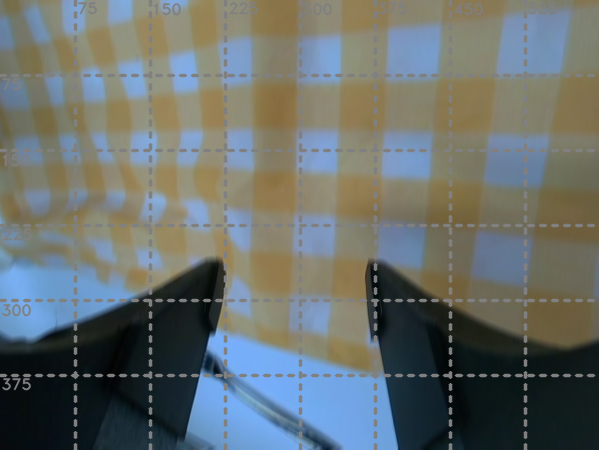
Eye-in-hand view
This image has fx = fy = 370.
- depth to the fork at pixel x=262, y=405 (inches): 12.4
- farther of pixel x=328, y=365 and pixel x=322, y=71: pixel x=328, y=365
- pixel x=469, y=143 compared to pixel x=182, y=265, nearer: pixel x=469, y=143
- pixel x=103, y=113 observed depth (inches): 11.7
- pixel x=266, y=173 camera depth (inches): 9.1
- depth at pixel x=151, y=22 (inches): 9.7
